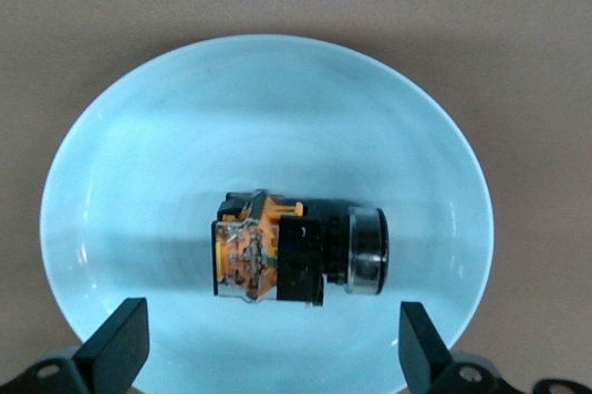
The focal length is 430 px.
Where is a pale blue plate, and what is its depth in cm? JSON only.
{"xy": [114, 143], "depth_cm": 17.0}
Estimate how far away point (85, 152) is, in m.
0.17
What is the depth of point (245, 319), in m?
0.21
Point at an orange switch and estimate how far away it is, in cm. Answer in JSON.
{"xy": [298, 251], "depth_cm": 16.6}
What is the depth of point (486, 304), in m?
0.21
